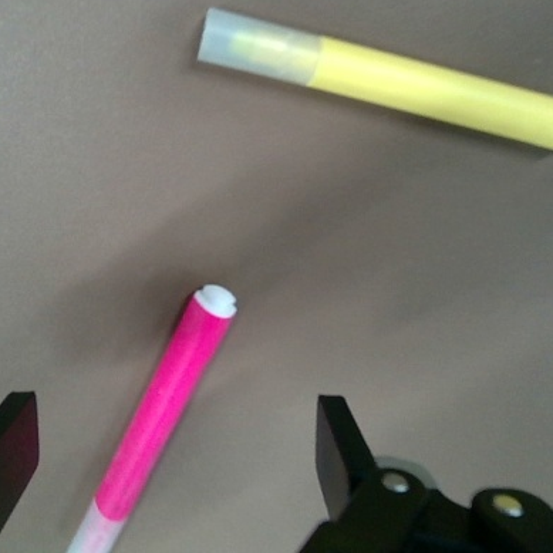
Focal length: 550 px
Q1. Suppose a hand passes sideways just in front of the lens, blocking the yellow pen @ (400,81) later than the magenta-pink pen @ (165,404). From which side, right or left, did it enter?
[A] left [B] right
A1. A

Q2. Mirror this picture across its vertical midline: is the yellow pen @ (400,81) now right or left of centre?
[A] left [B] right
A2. A

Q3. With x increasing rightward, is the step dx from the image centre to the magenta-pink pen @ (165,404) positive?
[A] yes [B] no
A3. B

